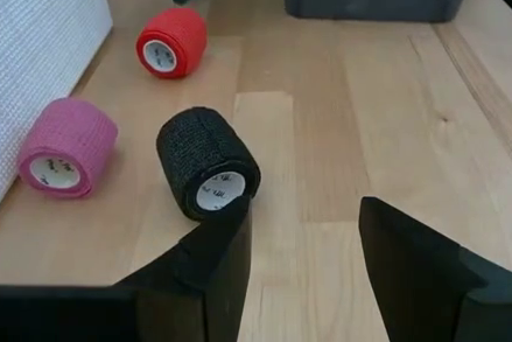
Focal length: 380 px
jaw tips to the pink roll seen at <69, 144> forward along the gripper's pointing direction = 0.129 m.
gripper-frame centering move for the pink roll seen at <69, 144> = Left: 0.137 m; down: 0.024 m.
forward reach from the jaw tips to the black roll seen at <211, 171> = 0.099 m.
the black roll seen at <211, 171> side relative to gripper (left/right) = Left.
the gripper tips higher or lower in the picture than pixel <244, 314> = Higher.
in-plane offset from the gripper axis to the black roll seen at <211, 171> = Left: 0.042 m; down: 0.029 m.
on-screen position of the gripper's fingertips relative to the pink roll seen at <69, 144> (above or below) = Below.
